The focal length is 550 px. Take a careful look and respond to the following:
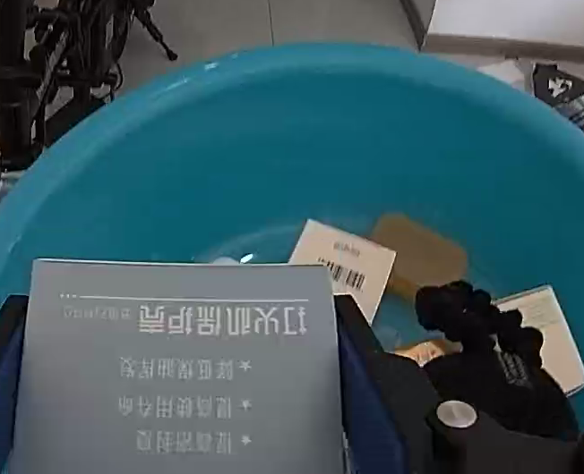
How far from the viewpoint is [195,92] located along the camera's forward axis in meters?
0.26

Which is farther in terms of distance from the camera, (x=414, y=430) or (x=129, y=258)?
(x=129, y=258)

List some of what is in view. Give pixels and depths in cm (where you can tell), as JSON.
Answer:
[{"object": "white barcoded carton", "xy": [342, 265]}, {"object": "black hair scrunchie", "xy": [476, 320], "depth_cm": 20.8}, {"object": "grey-blue box", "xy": [175, 374], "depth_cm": 10.2}, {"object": "blue basin", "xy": [90, 185], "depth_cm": 24.1}]

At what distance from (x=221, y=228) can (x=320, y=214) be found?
0.06m

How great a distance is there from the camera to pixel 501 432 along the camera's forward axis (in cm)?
8.2

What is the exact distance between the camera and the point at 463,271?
0.32 meters

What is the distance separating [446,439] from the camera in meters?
0.08

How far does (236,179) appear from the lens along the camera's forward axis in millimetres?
296

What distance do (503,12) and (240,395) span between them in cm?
168.1

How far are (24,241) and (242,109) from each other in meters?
0.13

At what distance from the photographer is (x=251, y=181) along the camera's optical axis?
11.86 inches

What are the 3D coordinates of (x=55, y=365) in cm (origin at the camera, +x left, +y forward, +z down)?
(4.4, 9.8, 2.6)

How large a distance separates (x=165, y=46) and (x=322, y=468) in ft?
4.92

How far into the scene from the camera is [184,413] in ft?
0.33

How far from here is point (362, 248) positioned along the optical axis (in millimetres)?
287

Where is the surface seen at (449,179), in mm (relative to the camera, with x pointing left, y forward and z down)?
(-92, 309, -31)

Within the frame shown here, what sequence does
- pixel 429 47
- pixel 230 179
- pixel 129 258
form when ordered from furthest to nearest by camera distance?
pixel 429 47 > pixel 230 179 > pixel 129 258

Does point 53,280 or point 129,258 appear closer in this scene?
point 53,280
